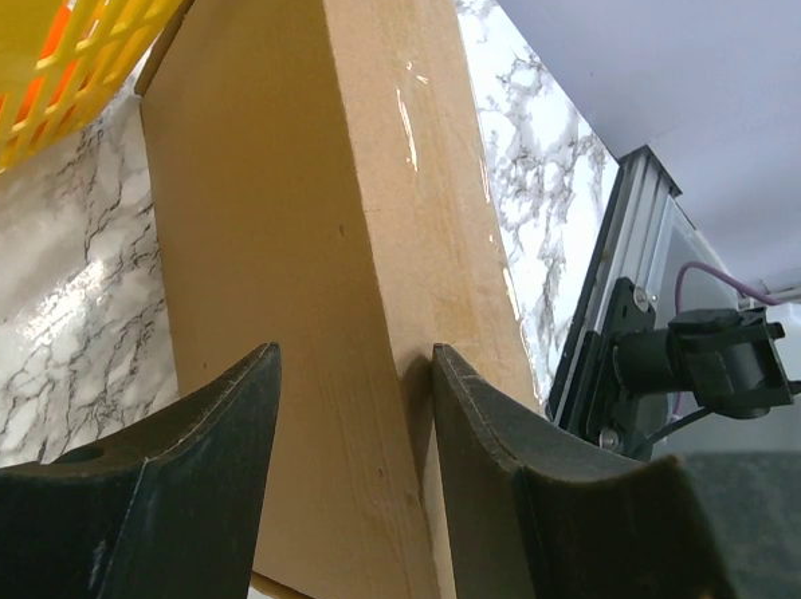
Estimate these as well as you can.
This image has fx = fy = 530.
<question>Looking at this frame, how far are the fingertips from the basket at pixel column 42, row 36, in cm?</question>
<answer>12.9 cm</answer>
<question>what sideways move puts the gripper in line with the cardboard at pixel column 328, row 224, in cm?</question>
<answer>0.8 cm to the left</answer>
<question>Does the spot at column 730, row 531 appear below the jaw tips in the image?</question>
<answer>yes</answer>
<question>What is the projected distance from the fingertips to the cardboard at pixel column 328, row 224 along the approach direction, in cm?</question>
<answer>3.8 cm</answer>
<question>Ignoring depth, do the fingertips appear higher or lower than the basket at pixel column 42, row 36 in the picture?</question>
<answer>lower</answer>
